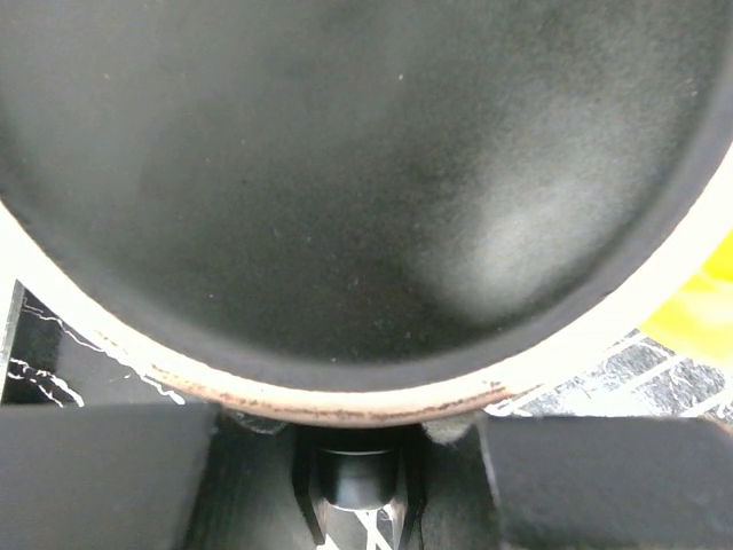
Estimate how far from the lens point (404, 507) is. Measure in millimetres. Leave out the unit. 84
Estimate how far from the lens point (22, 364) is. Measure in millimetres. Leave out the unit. 275
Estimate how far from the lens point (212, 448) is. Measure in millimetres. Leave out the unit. 37
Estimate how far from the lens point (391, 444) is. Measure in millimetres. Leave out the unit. 83
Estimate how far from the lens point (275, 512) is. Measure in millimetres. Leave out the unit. 59
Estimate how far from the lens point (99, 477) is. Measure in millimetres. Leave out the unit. 31
